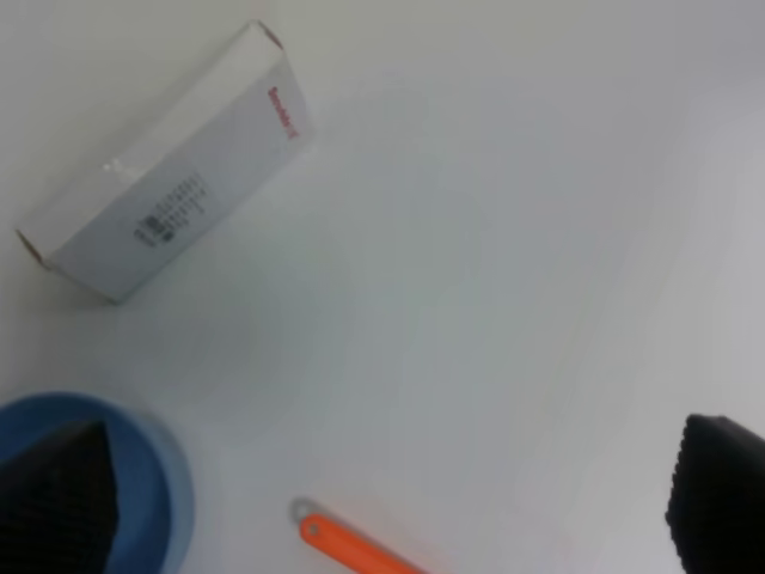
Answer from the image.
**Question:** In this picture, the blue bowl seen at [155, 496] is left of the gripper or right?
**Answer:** left

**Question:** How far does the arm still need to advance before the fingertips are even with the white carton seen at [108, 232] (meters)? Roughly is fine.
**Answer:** approx. 0.23 meters

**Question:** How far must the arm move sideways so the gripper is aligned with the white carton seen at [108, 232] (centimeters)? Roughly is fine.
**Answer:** 13 centimeters to the left

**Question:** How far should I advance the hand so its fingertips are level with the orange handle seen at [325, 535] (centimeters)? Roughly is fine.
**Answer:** approx. 18 centimeters

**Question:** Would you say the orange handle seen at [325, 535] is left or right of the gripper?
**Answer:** left

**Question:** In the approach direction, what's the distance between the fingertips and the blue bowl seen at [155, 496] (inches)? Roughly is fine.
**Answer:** approx. 8 inches

